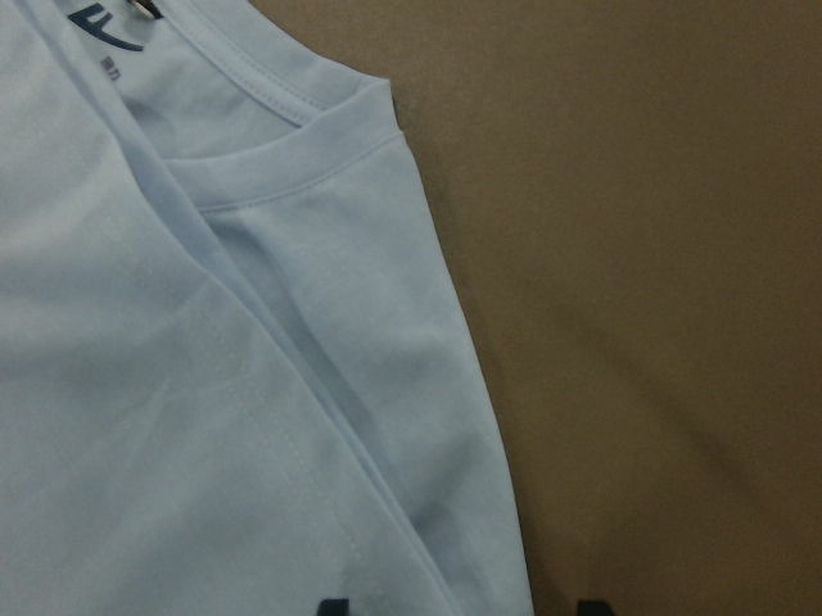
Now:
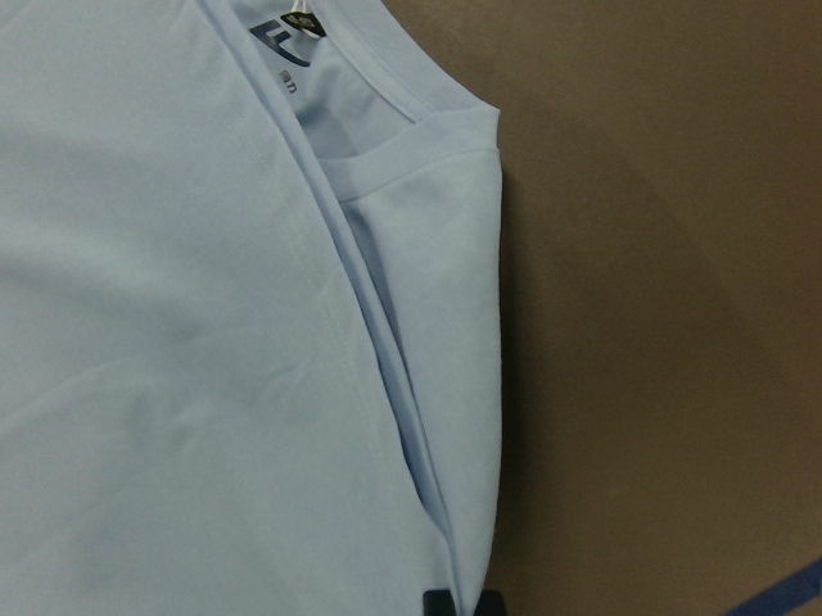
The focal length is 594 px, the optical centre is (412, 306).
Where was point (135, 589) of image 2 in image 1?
out of view
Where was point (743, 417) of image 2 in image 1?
out of view
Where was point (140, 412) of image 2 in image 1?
out of view
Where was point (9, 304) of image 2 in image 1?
out of view
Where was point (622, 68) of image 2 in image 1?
[617, 146]
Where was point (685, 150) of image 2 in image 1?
[702, 251]
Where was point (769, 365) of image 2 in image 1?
out of view
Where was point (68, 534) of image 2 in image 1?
out of view
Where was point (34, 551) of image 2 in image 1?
out of view
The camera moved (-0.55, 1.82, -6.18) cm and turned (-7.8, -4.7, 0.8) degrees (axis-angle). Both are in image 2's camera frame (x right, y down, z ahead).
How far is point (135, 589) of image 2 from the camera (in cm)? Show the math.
In image 1: out of view, so can't triangulate
Depth by eye ≈ 24.6 cm
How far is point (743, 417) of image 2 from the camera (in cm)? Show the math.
In image 1: out of view, so can't triangulate
Depth by eye ≈ 20.8 cm
